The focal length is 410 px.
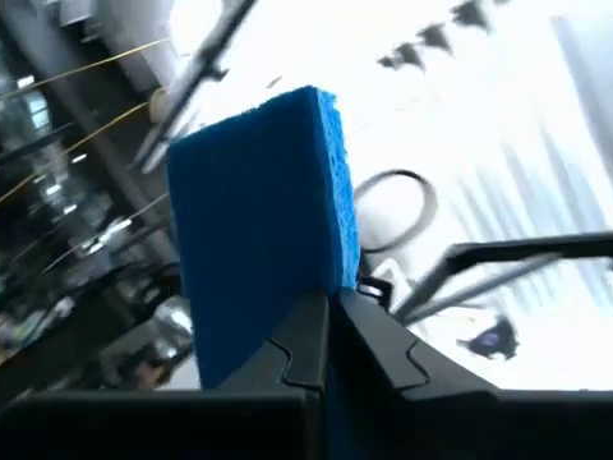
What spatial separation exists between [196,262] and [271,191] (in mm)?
32

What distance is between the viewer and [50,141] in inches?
161.74

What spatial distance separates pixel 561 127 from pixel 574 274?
2.194 ft

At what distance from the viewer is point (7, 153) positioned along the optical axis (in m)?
3.884

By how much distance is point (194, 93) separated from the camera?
8.430 feet

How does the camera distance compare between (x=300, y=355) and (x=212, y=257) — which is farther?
(x=212, y=257)

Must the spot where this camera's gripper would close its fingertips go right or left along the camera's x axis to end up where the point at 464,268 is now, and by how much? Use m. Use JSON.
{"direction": "right", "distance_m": 0.343}

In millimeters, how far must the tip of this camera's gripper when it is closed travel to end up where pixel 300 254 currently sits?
16

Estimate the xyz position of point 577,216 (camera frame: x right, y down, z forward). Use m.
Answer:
(1.035, -0.051, 1.596)

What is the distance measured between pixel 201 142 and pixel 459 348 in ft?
10.981

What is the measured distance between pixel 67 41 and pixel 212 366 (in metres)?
5.380

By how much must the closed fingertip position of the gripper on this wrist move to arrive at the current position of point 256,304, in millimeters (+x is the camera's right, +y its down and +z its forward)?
(-21, 1, 5)

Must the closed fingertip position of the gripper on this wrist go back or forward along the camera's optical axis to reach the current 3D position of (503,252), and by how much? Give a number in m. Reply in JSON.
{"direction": "forward", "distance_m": 0.740}

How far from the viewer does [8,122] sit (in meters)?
3.958

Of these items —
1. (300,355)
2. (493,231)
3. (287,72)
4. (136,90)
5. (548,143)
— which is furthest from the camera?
(136,90)

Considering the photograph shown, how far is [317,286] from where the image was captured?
0.109m

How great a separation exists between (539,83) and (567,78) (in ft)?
0.280

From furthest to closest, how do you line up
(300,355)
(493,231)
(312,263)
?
(493,231)
(312,263)
(300,355)

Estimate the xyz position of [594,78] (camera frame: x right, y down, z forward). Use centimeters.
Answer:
(111.8, -58.8, 162.7)

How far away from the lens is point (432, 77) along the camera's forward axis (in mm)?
1713

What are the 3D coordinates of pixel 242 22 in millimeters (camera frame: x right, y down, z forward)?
(-306, -981, 1949)

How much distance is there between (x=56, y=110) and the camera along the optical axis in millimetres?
4209

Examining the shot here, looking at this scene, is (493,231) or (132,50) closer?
(493,231)

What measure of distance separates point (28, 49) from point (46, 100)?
1.901ft

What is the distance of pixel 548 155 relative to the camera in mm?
1546

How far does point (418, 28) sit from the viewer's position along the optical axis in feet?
5.325

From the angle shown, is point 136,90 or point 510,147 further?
point 136,90
